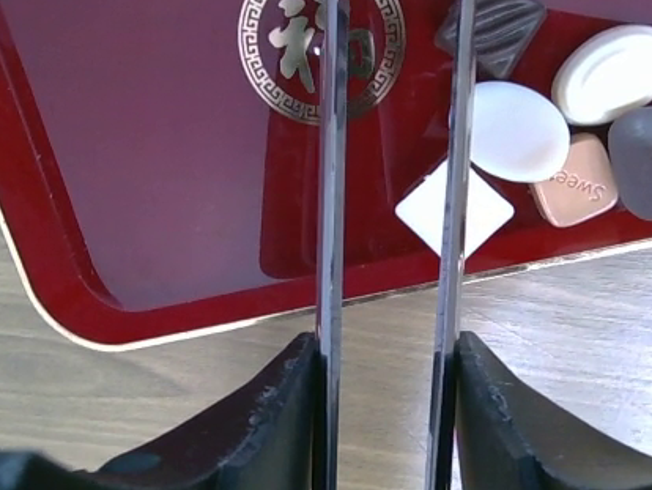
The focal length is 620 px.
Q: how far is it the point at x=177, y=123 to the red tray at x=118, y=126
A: 2.2 centimetres
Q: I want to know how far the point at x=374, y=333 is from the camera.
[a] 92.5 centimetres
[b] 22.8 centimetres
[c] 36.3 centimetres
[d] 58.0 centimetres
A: b
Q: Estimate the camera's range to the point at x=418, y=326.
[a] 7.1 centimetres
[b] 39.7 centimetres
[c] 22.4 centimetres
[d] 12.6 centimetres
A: c
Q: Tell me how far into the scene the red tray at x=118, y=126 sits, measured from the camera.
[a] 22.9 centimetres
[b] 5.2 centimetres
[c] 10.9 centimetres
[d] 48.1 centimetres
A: a
